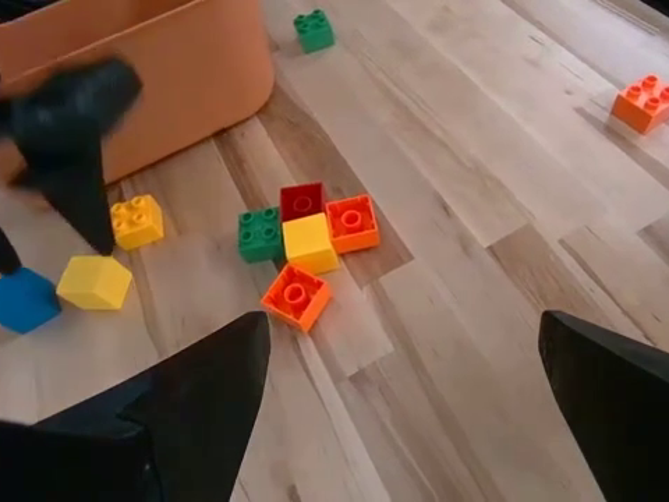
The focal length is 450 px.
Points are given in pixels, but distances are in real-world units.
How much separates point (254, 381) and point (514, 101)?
0.351m

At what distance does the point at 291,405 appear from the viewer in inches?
10.91

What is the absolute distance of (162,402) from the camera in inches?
2.57

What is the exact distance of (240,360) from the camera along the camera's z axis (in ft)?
0.292

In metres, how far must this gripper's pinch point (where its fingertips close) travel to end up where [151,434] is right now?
0.064

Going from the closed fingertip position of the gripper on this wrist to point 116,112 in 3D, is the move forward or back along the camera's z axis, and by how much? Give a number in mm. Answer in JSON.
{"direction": "forward", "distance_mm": 92}

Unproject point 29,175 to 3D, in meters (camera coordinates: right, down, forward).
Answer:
(-0.139, -0.035, 0.216)

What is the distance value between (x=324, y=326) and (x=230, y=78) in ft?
0.689

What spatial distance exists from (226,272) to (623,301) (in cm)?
26.7

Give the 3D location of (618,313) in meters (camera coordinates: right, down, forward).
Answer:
(0.174, 0.038, 0.264)

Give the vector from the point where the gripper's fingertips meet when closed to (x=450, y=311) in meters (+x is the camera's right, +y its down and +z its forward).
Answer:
(0.057, 0.020, 0.178)

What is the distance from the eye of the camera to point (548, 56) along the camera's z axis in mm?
383

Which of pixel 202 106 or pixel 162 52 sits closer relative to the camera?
pixel 162 52

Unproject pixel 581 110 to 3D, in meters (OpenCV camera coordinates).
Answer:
(0.198, -0.112, 0.347)

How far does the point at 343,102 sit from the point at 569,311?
0.255 m

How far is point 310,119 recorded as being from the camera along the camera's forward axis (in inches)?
15.76

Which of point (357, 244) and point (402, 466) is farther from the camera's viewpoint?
point (357, 244)

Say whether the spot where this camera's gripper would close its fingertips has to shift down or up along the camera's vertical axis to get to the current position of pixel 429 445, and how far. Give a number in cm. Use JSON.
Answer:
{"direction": "down", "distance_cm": 9.1}

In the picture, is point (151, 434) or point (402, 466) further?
point (402, 466)

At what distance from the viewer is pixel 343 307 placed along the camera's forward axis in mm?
303

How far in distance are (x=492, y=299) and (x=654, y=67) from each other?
0.256 meters

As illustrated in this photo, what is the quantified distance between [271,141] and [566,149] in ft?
0.788

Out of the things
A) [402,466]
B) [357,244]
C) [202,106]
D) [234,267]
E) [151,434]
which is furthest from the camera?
[202,106]

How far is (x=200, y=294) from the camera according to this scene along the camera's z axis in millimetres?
330

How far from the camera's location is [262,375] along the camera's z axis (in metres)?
0.105

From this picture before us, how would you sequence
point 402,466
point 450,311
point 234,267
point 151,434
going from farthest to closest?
point 234,267 > point 450,311 > point 402,466 > point 151,434

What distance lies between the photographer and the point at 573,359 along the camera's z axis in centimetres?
8.8
